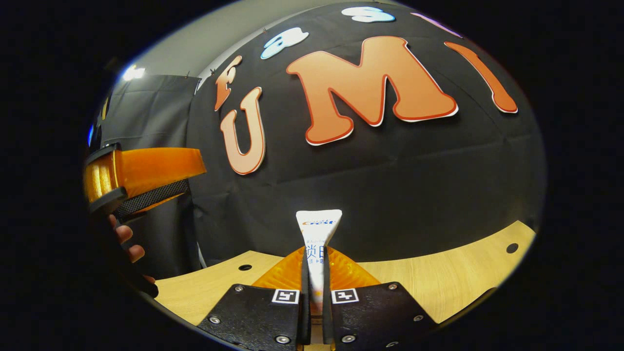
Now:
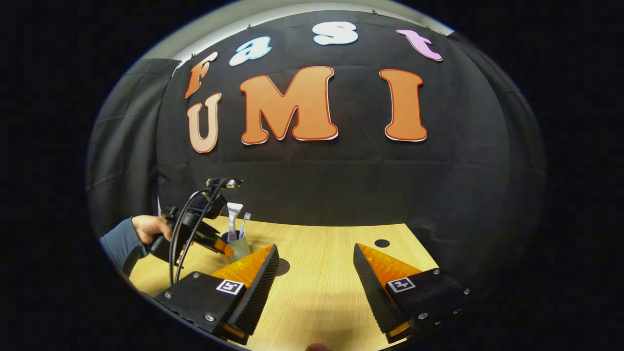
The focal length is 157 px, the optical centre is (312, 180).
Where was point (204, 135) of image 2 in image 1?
[245, 149]
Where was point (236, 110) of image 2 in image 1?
[288, 102]
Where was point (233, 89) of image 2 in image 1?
[276, 80]
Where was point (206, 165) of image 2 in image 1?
[255, 191]
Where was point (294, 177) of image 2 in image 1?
[412, 189]
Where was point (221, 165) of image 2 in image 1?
[277, 189]
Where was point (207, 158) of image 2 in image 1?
[255, 181]
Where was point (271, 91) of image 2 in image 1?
[338, 64]
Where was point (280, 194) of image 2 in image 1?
[387, 223]
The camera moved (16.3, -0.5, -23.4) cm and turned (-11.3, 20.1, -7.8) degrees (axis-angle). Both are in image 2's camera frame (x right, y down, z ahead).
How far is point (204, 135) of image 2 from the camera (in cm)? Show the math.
Match in image 1: (245, 149)
Lens distortion: too large to triangulate
Depth ≈ 58.1 cm
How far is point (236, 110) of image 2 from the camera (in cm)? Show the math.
Match in image 1: (288, 102)
Lens distortion: too large to triangulate
Depth ≈ 50.8 cm
